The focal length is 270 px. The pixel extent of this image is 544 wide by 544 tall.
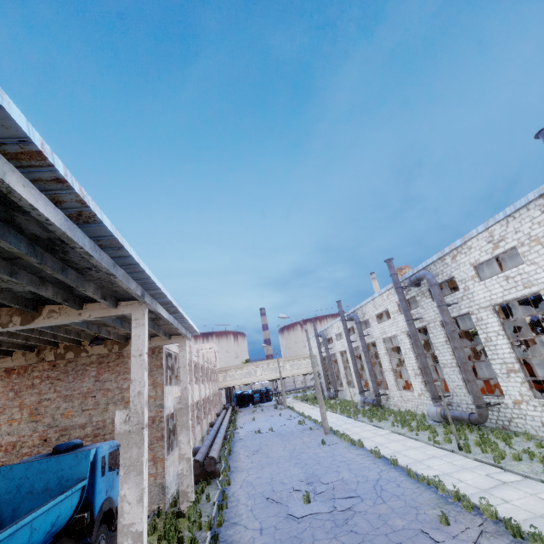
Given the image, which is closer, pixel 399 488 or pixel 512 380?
pixel 399 488

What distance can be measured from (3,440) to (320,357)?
40282mm

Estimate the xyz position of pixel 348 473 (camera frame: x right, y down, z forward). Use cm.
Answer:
(383, 1011, 1368)

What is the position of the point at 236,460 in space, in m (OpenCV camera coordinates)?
(-2.49, 13.29, 19.20)

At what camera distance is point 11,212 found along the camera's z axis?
420 centimetres

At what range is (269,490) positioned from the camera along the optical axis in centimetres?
1315

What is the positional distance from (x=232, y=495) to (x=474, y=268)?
18.8 m

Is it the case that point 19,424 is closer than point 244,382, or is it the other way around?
point 19,424

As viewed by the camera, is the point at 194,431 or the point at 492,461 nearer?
the point at 492,461

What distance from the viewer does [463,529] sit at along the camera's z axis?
26.3 ft

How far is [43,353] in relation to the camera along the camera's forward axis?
46.2 ft

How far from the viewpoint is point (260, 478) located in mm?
14883

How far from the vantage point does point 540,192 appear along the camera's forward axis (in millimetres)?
12836

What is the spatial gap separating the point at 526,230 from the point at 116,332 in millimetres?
21236

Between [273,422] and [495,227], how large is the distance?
2946 centimetres

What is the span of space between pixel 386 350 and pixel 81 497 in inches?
1049

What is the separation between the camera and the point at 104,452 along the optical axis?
10.0m

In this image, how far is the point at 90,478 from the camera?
926 centimetres

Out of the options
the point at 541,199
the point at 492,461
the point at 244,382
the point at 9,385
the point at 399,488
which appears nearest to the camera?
the point at 399,488

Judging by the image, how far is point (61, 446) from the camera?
9.88 meters

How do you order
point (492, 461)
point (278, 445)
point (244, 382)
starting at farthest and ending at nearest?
point (244, 382) → point (278, 445) → point (492, 461)

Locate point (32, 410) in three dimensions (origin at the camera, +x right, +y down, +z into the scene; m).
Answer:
(-12.09, 6.98, 13.74)

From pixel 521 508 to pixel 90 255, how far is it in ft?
46.4
